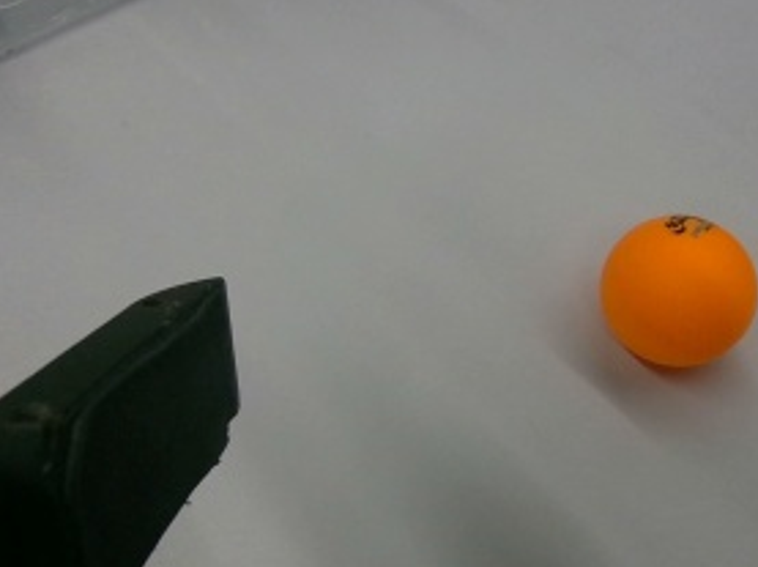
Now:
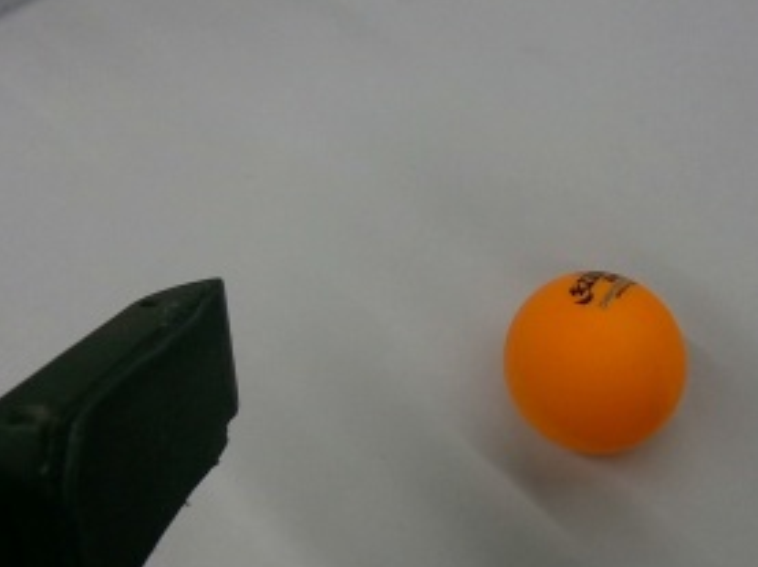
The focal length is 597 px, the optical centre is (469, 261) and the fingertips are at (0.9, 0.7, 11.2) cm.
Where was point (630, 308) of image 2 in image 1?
[716, 242]
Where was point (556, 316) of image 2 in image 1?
[654, 243]
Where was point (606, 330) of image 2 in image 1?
[696, 255]
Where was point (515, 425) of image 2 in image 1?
[601, 342]
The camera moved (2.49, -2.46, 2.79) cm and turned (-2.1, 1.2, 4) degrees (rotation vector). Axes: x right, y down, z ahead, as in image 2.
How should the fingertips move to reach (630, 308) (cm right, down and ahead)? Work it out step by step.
Match in image 1: (716, 242)
Lens distortion: small
Corrected for the turn = (716, 242) rotated by (2.1, -1.2, -4) degrees = (699, 204)
Shift in y = 204 - 308 = -104 px
Pixels from centre = 204 - 261 = -57 px
Depth = (focal length * move down - pixels from centre * move ahead) / shift = (597 * (-2.46) - (-57) * 2.79) / (-104) = (-1468.62 - (-159.03)) / (-104) = -1309.59 / (-104) = 12.6 cm
Right of the camera = (x - centre x) * depth / focal length = (630 - 469) * 12.6 / 597 = 3.4 cm
Down from the camera = (y - centre y) * depth / focal length = (308 - 261) * 12.6 / 597 = 1.0 cm
From the fingertips = (right, down, depth) - fingertips = (3.4, 1.0, 12.6) - (0.9, 0.7, 11.2) = (2.5, 0.3, 1.4) cm
Between the fingers? maybe
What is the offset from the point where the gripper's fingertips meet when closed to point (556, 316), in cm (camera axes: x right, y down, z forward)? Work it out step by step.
Match in image 1: (654, 243)
Lens distortion: small
Corrected for the turn = (654, 243) rotated by (2.1, -1.2, -4) degrees = (638, 209)
Shift in y = 209 - 316 = -107 px
Pixels from centre = 209 - 261 = -52 px
Depth = (focal length * move down - pixels from centre * move ahead) / shift = (597 * (-2.46) - (-52) * 2.79) / (-107) = (-1468.62 - (-145.08)) / (-107) = -1323.54 / (-107) = 12.4 cm
Right of the camera = (x - centre x) * depth / focal length = (556 - 469) * 12.4 / 597 = 1.8 cm
Down from the camera = (y - centre y) * depth / focal length = (316 - 261) * 12.4 / 597 = 1.1 cm
From the fingertips = (right, down, depth) - fingertips = (1.8, 1.1, 12.4) - (0.9, 0.7, 11.2) = (0.9, 0.4, 1.2) cm
Between the fingers? maybe
